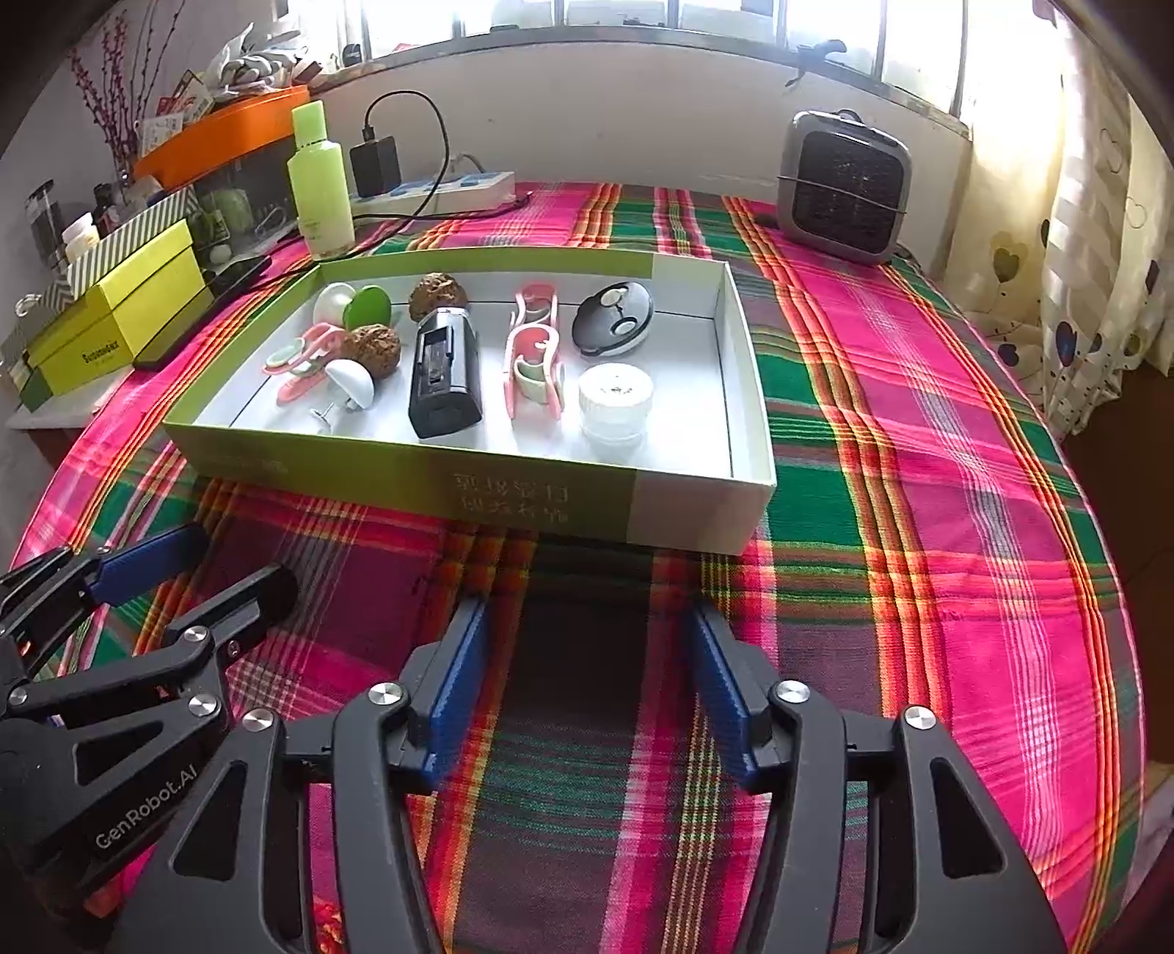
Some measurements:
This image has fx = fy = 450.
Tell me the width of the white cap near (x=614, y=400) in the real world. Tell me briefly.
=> 2.5 centimeters or so.
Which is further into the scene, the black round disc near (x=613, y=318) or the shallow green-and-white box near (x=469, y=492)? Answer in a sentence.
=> The farther one is the black round disc.
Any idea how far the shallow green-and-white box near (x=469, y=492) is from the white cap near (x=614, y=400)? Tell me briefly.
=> Best guess: 6.0 centimeters.
